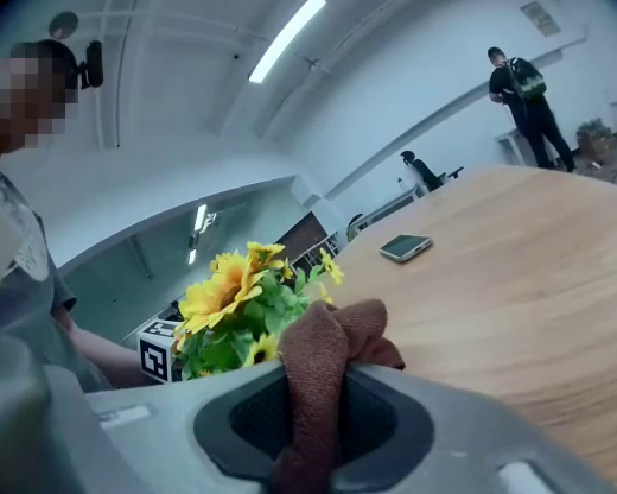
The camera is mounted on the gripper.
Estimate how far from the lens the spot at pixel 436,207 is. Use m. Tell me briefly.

Roughly 0.54 meters.

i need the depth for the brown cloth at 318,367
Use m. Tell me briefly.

Roughly 0.07 meters from the viewpoint.

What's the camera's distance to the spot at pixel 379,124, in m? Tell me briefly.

Roughly 2.47 meters.

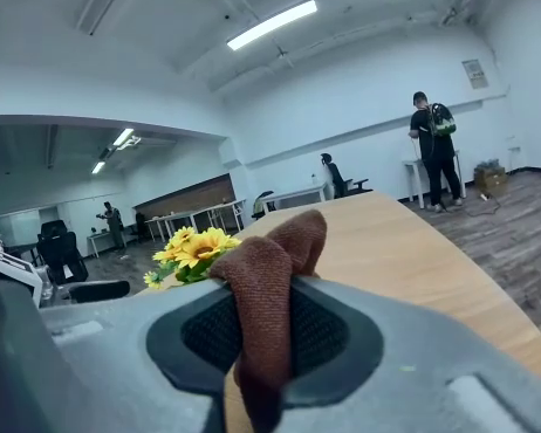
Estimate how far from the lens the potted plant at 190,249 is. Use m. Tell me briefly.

Roughly 0.27 meters.

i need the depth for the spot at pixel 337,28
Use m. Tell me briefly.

Roughly 1.77 meters from the viewpoint.

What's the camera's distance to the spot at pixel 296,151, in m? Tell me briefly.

Roughly 3.25 meters.

